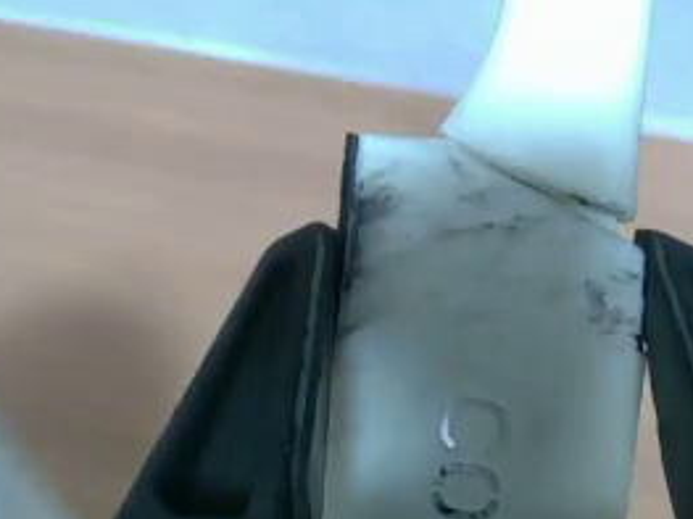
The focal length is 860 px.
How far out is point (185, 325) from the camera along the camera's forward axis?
0.511m

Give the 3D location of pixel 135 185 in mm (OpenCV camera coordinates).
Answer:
(-142, -50, 602)

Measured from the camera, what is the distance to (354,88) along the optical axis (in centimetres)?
63.7

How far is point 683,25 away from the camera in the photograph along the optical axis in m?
0.511

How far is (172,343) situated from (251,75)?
25.1 centimetres

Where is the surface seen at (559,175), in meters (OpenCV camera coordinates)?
(0.033, -0.013, 0.131)

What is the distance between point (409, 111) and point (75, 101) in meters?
0.256

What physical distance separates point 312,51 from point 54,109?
0.671 ft

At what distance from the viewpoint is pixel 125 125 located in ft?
2.137

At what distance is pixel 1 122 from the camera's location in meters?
0.663

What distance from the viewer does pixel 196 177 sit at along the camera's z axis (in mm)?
604

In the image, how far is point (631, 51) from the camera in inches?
5.27

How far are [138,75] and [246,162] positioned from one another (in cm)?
13.5

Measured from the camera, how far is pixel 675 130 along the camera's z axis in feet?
1.845

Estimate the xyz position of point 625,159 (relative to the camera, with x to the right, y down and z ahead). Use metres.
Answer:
(0.044, -0.016, 0.132)

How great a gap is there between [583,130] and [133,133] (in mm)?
552

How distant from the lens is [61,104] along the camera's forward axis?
67.5 cm
